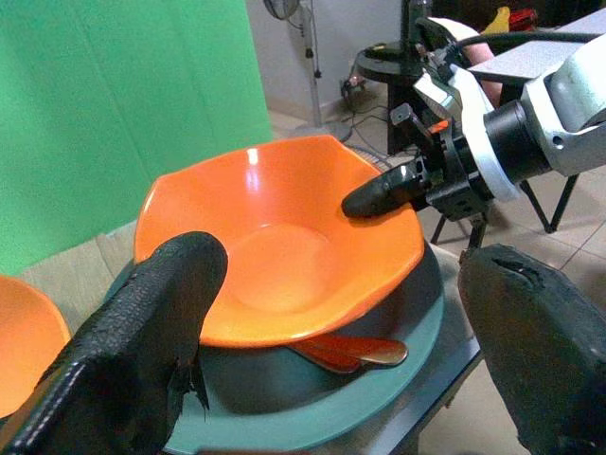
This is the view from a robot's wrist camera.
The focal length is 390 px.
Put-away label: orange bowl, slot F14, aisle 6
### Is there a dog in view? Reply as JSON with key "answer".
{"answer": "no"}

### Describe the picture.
A robot gripper with black fingertips holds the rim of an orange bowl above a teal plate with utensils on it, with another robot arm and a fan stand in the background.

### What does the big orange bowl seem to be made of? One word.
Plastic

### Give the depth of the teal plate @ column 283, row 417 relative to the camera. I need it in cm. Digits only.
21.4

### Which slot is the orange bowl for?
Slot F14

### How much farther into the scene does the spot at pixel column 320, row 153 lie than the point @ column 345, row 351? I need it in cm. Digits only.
10.7

